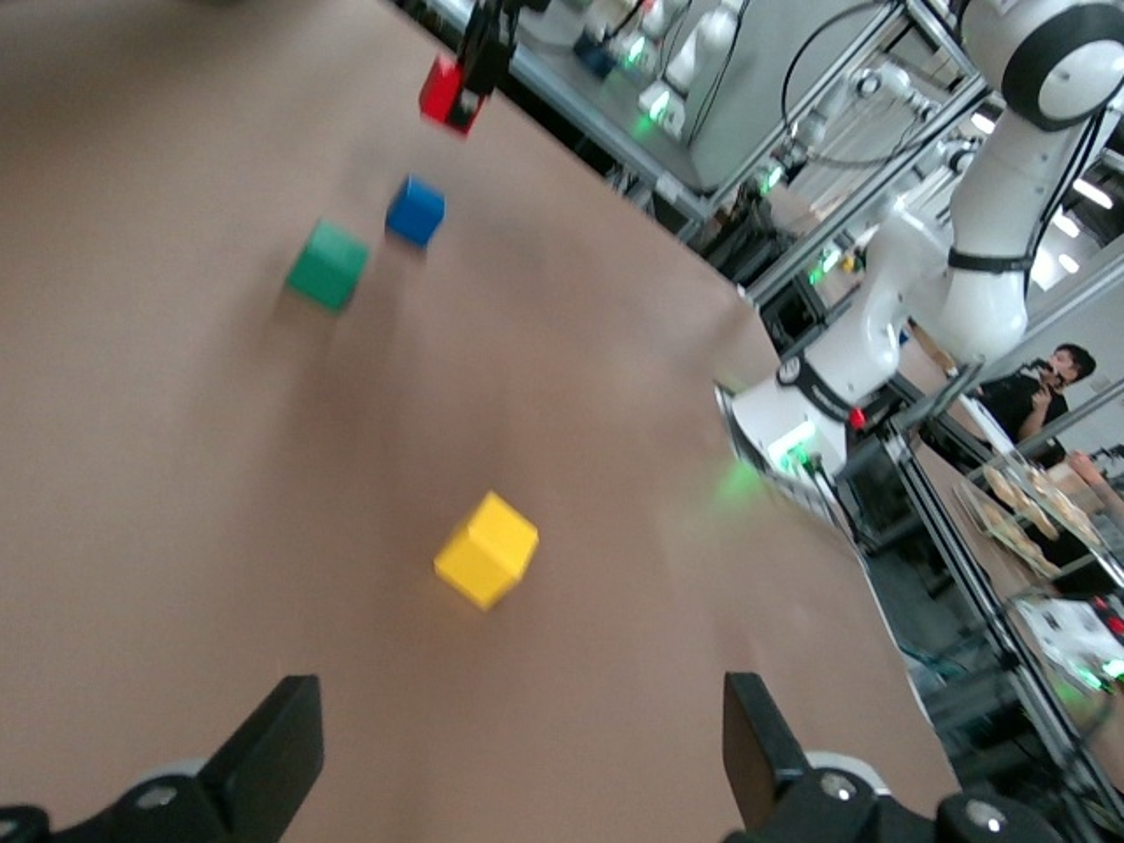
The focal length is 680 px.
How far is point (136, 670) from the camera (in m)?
0.33
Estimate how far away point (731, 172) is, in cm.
228.2
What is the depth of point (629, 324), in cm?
107.7
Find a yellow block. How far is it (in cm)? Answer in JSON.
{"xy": [487, 550], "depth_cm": 48.1}
